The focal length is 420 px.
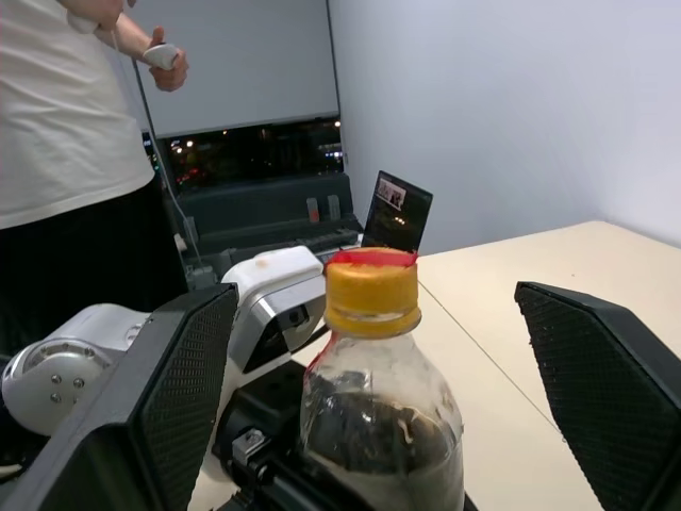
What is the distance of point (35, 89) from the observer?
0.678 m

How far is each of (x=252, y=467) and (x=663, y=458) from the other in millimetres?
118

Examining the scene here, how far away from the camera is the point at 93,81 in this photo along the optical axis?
0.749 meters

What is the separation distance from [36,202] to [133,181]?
0.545ft

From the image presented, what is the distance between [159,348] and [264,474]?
0.303 ft

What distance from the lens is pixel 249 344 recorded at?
0.158m

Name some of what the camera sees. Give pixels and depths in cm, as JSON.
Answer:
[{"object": "yellow cap", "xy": [369, 293], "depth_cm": 10.5}, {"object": "person", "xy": [64, 106], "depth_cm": 70.4}]

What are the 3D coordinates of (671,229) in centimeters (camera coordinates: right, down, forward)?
(55.7, -4.8, 68.2)

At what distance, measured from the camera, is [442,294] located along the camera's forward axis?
606 millimetres

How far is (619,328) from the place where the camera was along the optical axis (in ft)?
0.233

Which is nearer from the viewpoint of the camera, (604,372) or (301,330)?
(604,372)

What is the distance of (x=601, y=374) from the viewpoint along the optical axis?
0.073m

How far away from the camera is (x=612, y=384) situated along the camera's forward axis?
0.070 metres

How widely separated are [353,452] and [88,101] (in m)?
0.834

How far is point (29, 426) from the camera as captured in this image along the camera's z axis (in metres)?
0.233

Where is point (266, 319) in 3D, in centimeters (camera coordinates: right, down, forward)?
(-2.4, 2.2, 14.9)

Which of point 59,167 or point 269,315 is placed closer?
point 269,315

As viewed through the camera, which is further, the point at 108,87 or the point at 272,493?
the point at 108,87
